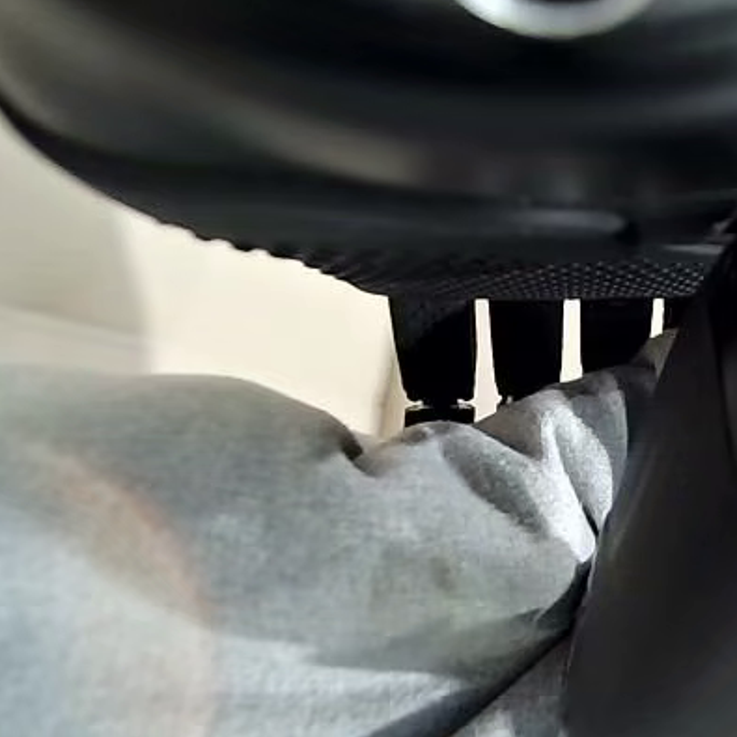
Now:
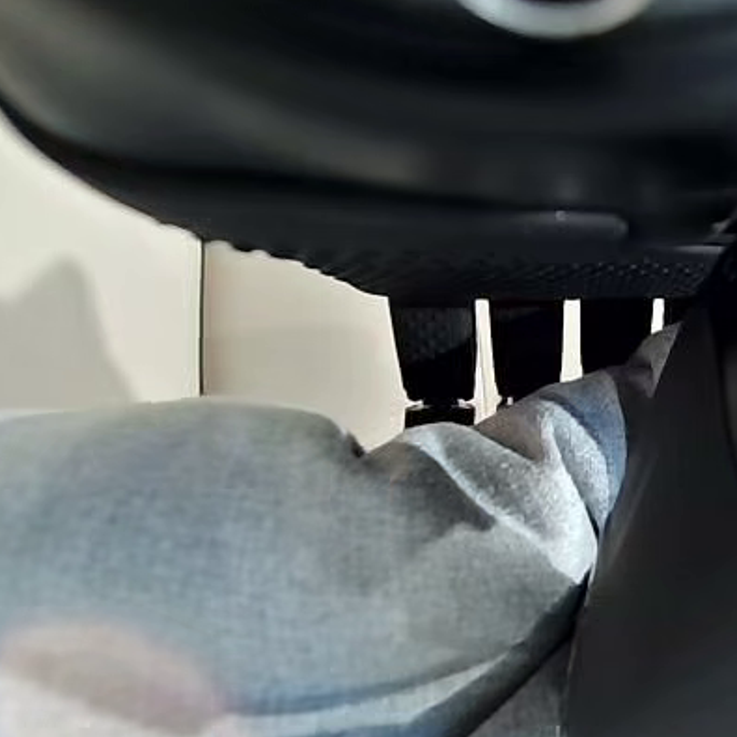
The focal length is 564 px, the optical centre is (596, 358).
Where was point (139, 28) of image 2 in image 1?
on the gripper
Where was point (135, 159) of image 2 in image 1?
on the gripper
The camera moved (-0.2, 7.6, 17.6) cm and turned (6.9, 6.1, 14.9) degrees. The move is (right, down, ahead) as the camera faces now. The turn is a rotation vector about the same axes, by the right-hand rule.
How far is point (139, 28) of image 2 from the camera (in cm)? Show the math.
In image 1: it moves with the camera, so can't triangulate
Depth ≈ 5.2 cm
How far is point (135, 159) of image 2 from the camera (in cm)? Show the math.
In image 1: it moves with the camera, so can't triangulate
Depth ≈ 6.6 cm
